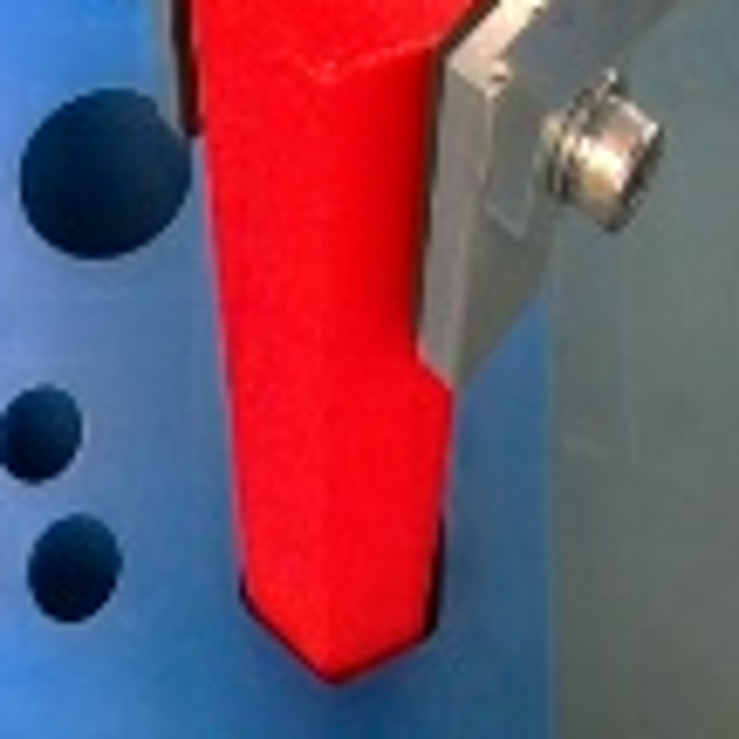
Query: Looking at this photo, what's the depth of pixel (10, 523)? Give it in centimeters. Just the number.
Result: 21.4
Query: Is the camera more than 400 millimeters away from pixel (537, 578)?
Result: No.
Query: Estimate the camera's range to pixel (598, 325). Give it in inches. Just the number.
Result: 12.2
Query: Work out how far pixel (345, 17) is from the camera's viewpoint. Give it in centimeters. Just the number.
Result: 11.6
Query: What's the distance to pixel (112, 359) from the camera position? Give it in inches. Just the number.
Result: 9.2
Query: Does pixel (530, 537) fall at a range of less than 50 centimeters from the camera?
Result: Yes.
